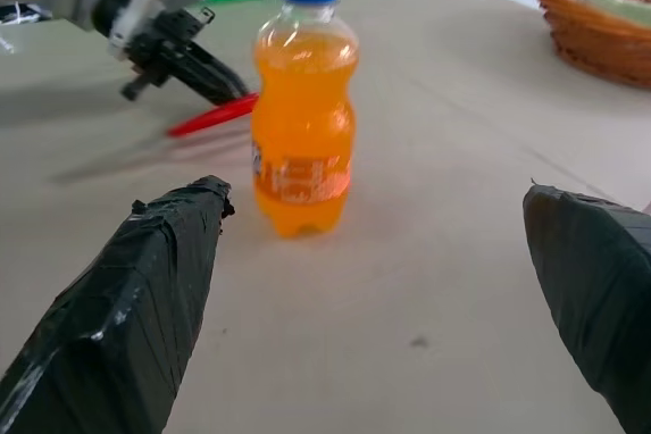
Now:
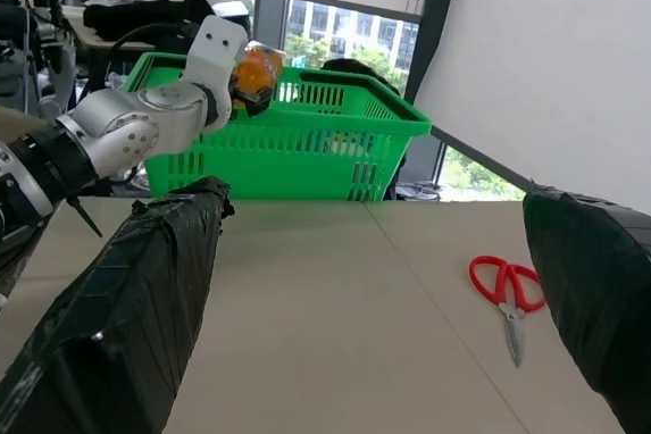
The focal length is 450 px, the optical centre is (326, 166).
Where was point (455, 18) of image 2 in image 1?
out of view
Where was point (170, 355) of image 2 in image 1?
on the gripper
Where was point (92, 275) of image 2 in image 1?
on the gripper
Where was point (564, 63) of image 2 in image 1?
out of view
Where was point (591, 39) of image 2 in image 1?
out of view
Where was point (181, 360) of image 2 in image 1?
on the gripper
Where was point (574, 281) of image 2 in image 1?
on the gripper
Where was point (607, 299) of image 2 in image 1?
on the gripper
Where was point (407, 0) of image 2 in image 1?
out of view
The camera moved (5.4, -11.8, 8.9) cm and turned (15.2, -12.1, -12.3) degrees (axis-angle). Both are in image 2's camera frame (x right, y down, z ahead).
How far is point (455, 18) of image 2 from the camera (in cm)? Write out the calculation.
Same point in image 1: out of view, so can't triangulate
Estimated depth ≈ 115.0 cm
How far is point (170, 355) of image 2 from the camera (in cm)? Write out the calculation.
Same point in image 1: it moves with the camera, so can't triangulate
Estimated depth ≈ 7.0 cm
